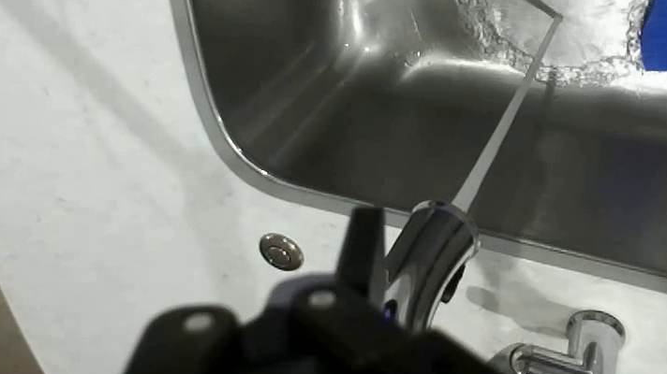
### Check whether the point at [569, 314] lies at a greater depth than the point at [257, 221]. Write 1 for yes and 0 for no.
0

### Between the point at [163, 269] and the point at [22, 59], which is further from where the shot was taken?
point at [163, 269]

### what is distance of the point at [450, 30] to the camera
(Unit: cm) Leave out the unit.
74.6

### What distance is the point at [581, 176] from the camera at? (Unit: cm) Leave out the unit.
64.0

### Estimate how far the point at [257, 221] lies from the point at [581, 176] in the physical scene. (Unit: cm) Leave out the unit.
31.8

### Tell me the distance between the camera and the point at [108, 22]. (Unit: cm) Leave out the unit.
61.5

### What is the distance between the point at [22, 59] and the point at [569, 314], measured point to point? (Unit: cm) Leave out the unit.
55.5

